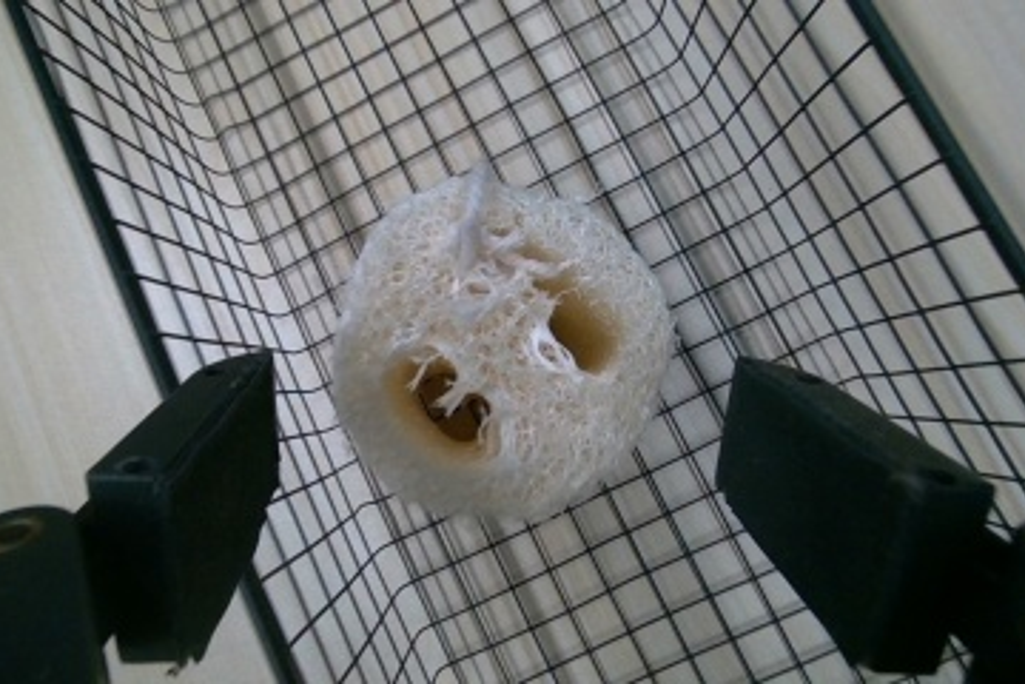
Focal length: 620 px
The pale loofah sponge at column 502, row 346 wider than 3.5 cm? Yes.
To bring the basket at column 733, row 121 to the pale loofah sponge at column 502, row 346, is the motion to the right or to the left in the image? Left.
Compared with the pale loofah sponge at column 502, row 346, is the basket at column 733, row 121 closer to the camera or farther from it? Farther.
